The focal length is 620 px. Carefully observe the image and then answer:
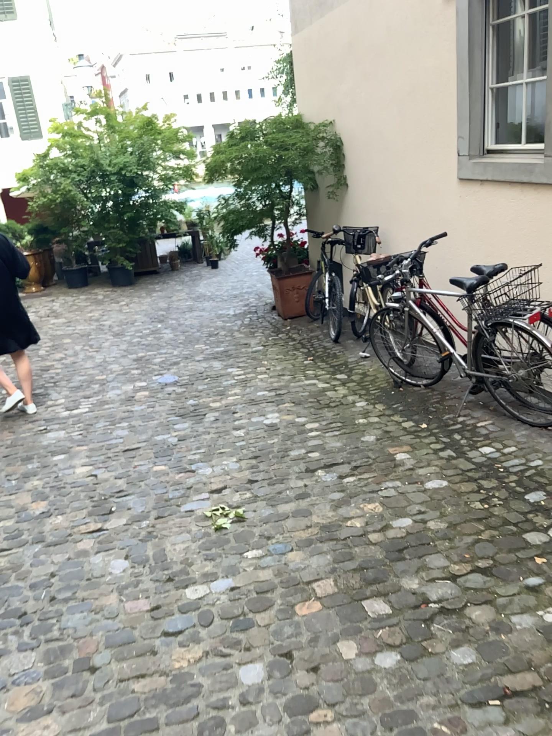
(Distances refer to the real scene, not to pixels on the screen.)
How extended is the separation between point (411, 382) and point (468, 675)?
2.84 metres

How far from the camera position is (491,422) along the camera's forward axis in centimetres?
382

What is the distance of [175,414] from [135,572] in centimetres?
200

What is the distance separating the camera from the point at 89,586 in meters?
2.56

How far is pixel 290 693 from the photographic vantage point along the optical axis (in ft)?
6.24

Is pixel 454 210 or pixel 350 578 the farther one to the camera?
pixel 454 210

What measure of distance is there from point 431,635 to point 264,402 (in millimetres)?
2682

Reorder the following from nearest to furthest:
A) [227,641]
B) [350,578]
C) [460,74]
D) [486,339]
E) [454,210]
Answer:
[227,641], [350,578], [486,339], [460,74], [454,210]

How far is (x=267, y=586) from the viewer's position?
244 cm

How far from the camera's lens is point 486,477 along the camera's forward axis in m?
3.15

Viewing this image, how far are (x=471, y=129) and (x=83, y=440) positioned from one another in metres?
3.41

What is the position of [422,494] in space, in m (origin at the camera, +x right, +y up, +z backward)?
(0.73, -0.67, -3.05)

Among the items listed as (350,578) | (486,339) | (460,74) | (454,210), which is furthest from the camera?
(454,210)

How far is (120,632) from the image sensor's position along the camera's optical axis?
227 cm

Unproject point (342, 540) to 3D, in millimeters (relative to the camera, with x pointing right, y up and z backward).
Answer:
(297, -796, -2717)

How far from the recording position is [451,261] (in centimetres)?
482

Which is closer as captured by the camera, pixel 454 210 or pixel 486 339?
pixel 486 339

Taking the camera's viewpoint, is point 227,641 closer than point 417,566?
Yes

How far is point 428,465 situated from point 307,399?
141cm

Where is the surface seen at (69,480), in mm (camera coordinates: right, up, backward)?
(-1201, -702, -3598)

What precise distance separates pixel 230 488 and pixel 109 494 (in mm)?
665

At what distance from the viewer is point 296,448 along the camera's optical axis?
149 inches

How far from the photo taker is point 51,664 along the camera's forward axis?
6.99ft
